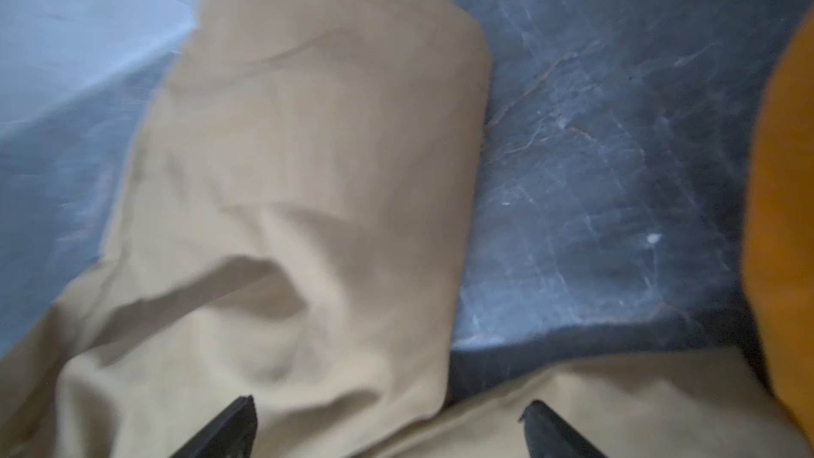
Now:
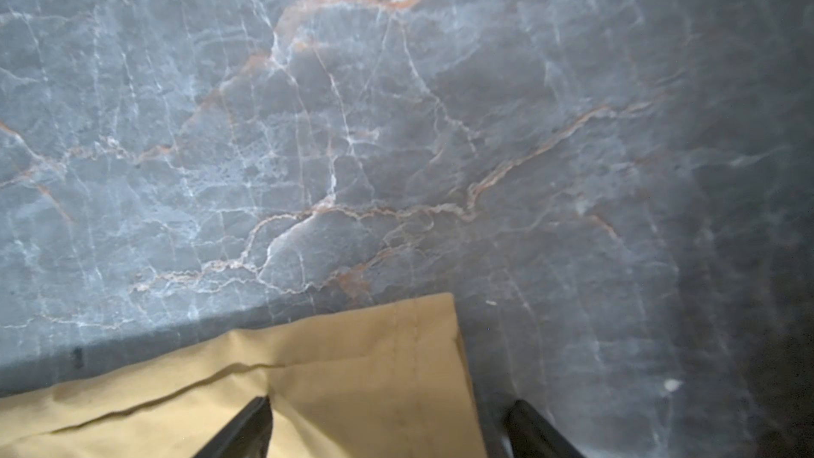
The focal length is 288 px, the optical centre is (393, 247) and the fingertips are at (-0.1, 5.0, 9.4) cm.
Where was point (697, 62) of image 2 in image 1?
[634, 1]
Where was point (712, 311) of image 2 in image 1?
[677, 176]
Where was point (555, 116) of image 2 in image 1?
[534, 67]
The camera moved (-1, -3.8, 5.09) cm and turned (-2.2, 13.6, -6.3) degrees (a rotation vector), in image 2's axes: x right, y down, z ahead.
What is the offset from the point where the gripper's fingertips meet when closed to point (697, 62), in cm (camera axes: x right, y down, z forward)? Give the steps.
Same point in image 1: (634, 1)
Lens distortion: small
Corrected for the turn = (634, 1) rotated by (2.2, -13.6, 6.3) degrees = (562, 43)
Shift in x = 562 - 697 = -135 px
Pixels from centre = 562 - 393 = 169 px
Depth = (focal length * move right - pixels from centre * move ahead) / shift = (288 * (-1) - 169 * 5.09) / (-135) = (-288 - 860.21) / (-135) = -1148.21 / (-135) = 8.5 cm
Right of the camera ~ 9.0 cm
Down from the camera ~ -5.1 cm
From the fingertips = (right, down, depth) - fingertips = (9.0, -5.1, 8.5) - (-0.1, 5.0, 9.4) = (9.1, -10.1, -0.9) cm
Would closing now pinch that exact spot? no
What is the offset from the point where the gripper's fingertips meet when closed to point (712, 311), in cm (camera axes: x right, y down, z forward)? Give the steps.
Same point in image 1: (677, 176)
Lens distortion: small
Corrected for the turn = (677, 176) rotated by (2.2, -13.6, 6.3) degrees = (573, 201)
Shift in x = 573 - 712 = -139 px
Pixels from centre = 573 - 393 = 180 px
Depth = (focal length * move right - pixels from centre * move ahead) / shift = (288 * (-1) - 180 * 5.09) / (-139) = (-288 - 916.2) / (-139) = -1204.2 / (-139) = 8.7 cm
Right of the camera = (x - centre x) * depth / focal length = (712 - 393) * 8.7 / 288 = 9.6 cm
Down from the camera = (y - centre y) * depth / focal length = (311 - 247) * 8.7 / 288 = 1.9 cm
From the fingertips = (right, down, depth) - fingertips = (9.6, 1.9, 8.7) - (-0.1, 5.0, 9.4) = (9.7, -3.1, -0.7) cm
Would closing now pinch that exact spot? no
